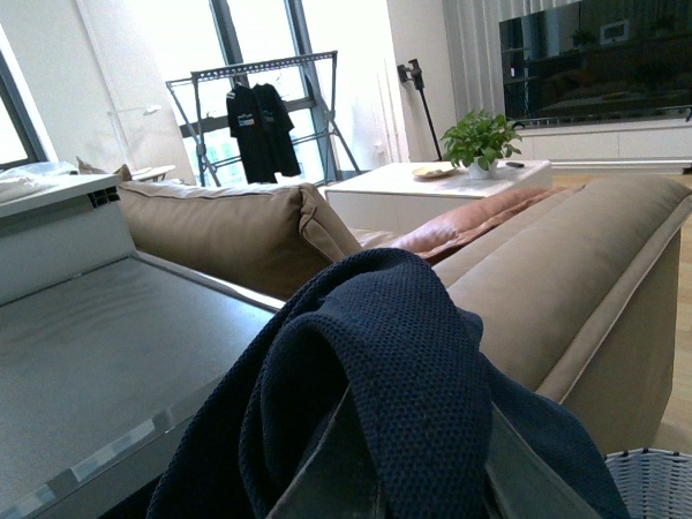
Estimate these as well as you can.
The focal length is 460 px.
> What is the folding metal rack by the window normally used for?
It is normally used for hanging clothes to dry.
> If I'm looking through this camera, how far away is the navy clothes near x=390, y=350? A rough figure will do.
7 centimeters
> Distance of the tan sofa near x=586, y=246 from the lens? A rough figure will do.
74 centimeters
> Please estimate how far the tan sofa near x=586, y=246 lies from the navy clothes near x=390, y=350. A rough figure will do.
77 centimeters
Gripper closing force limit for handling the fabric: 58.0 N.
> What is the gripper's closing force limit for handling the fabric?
The closing force limit is 58.0 N.
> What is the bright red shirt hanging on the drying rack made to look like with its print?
The clothing on the drying rack is black rather than bright red.
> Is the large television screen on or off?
Off
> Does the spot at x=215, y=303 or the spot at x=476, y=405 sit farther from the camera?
The spot at x=215, y=303
